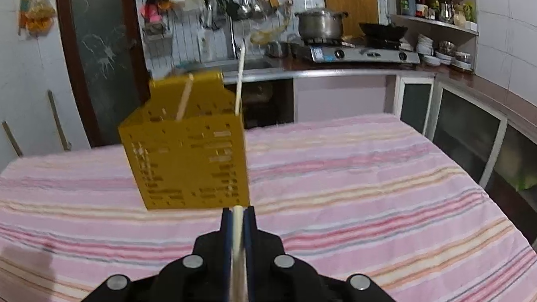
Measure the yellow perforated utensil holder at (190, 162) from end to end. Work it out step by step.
Physical size ≈ 18.2 cm
Edge pixels: (176, 76), (187, 208)
Size in the image = √((187 - 176)² + (208 - 76)²) = 132 px
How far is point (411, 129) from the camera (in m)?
0.43
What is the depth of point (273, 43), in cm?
141.6
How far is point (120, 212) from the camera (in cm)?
32.8
